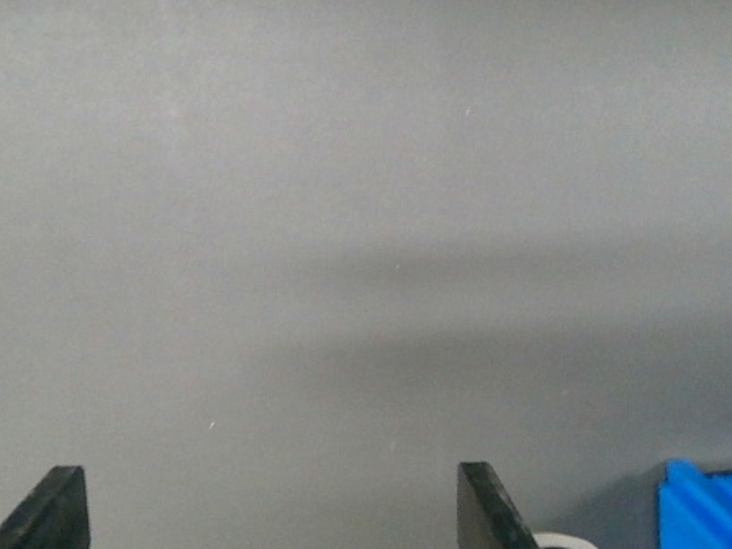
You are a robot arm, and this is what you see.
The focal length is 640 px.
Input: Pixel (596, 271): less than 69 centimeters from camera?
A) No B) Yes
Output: B)
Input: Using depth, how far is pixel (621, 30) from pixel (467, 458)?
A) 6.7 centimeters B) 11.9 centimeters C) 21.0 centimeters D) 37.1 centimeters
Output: D)
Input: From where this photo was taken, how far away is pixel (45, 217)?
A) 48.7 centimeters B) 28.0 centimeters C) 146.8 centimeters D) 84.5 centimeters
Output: A)
